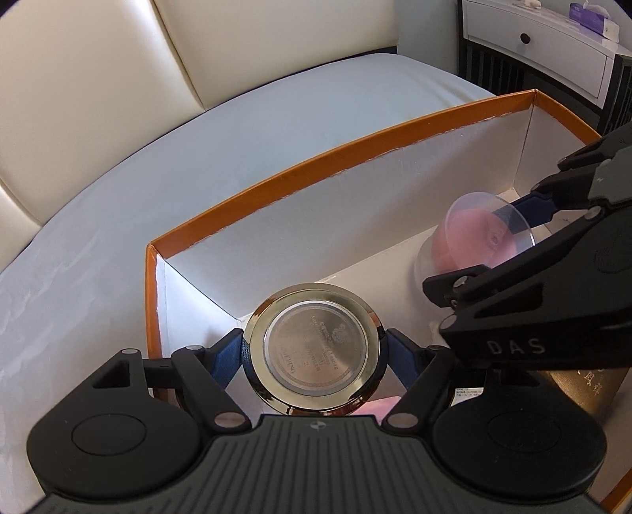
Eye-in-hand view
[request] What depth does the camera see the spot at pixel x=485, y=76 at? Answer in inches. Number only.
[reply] 28.5
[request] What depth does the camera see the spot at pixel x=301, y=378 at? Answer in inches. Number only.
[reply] 4.8
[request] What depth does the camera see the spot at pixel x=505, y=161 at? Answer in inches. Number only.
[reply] 8.4
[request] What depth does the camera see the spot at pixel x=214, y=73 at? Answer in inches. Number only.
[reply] 17.4
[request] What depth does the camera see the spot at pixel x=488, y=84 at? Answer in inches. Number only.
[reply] 29.8
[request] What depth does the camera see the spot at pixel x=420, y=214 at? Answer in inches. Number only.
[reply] 9.2
